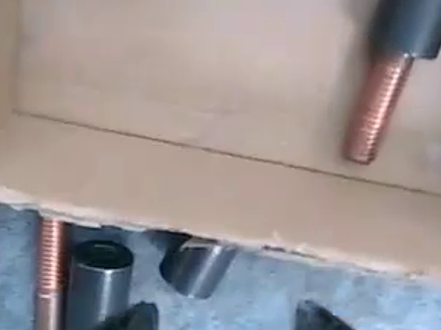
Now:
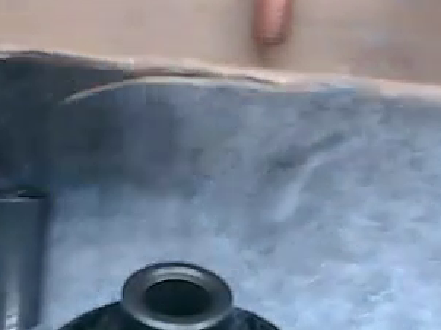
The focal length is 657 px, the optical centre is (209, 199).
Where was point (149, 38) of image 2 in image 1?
[240, 132]
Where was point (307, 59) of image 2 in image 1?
[384, 164]
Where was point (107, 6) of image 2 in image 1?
[203, 99]
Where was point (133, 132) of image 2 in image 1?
hidden
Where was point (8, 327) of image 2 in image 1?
out of view
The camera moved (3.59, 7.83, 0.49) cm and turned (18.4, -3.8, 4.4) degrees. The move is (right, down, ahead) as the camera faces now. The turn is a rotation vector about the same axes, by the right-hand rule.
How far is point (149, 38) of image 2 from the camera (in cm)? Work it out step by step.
In image 1: (240, 132)
Lens distortion: small
Corrected for the turn = (240, 132) rotated by (-18.4, 3.8, -4.4) degrees = (288, 342)
Disparity in y = 342 − 38 = 304 px
Pixels from centre = 342 − 199 = 143 px
Depth = (focal length × move down − pixels from centre × move ahead) / disparity = (657 × 7.83 − 143 × 0.49) / 304 = (5144.31 − 70.07) / 304 = 5074.24 / 304 = 16.7 cm
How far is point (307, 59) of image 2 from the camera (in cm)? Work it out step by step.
In image 1: (384, 164)
Lens distortion: small
Corrected for the turn = (384, 164) rotated by (-18.4, 3.8, -4.4) degrees = (443, 365)
Disparity in y = 365 − 59 = 306 px
Pixels from centre = 365 − 199 = 166 px
Depth = (focal length × move down − pixels from centre × move ahead) / disparity = (657 × 7.83 − 166 × 0.49) / 306 = (5144.31 − 81.34) / 306 = 5062.97 / 306 = 16.5 cm
